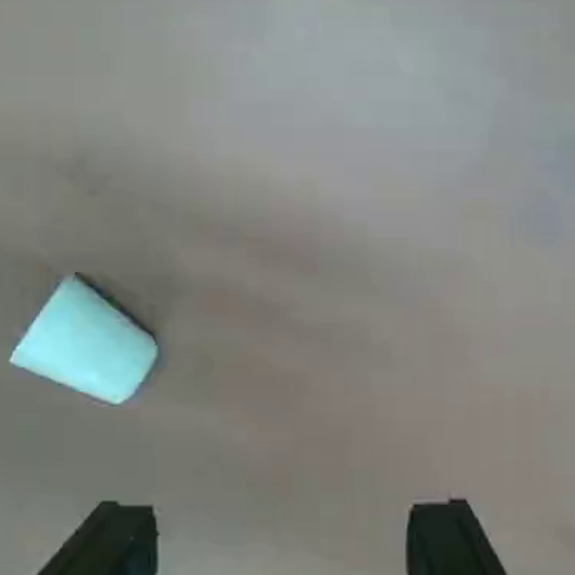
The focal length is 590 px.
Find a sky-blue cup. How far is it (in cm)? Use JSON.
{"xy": [80, 343], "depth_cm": 40.9}
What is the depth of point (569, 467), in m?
0.533
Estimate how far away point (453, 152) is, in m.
0.438
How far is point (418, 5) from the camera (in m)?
0.405
